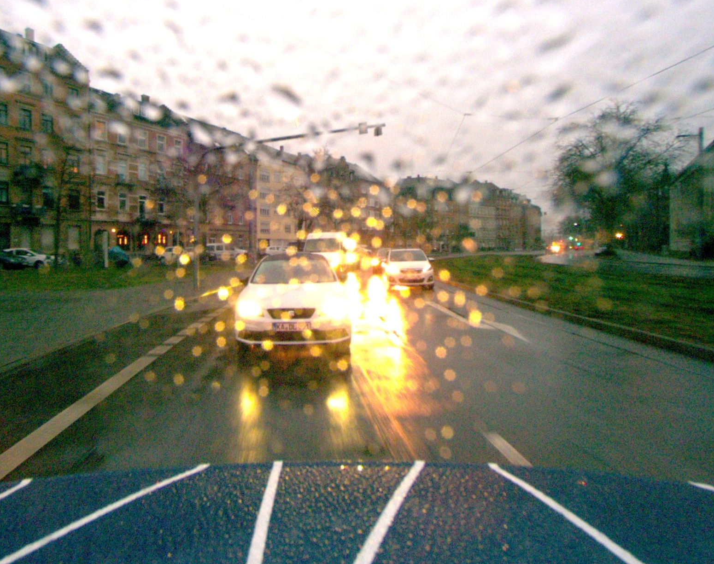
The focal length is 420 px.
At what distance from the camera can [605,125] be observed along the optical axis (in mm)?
48878

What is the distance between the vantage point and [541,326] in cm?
906

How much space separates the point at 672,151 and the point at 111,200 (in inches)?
2385

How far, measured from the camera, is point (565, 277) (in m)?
20.4

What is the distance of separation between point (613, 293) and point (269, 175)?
5801cm

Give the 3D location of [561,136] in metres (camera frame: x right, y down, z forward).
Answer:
(21.81, -16.33, 50.79)

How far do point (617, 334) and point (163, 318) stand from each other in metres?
9.11

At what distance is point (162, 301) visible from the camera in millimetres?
12411

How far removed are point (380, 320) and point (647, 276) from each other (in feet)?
54.1

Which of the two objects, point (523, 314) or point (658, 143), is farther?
point (658, 143)

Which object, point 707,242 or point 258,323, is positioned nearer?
point 258,323

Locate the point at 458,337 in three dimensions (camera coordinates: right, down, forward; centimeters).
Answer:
(168, 96, 808)

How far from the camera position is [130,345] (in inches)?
277

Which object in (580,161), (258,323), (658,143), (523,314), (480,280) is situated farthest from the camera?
(580,161)

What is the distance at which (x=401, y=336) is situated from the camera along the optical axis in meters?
8.07

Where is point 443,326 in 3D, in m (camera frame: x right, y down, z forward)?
(1.61, 0.86, 9.09)

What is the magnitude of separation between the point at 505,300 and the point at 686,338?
15.3 ft

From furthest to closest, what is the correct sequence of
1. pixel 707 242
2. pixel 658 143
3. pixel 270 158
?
pixel 270 158 > pixel 658 143 > pixel 707 242

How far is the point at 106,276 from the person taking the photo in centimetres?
2033

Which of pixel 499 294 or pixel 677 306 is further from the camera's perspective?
pixel 499 294

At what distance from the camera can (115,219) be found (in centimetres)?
4007

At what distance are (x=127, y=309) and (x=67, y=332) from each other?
3.08 metres

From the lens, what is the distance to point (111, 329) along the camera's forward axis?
321 inches
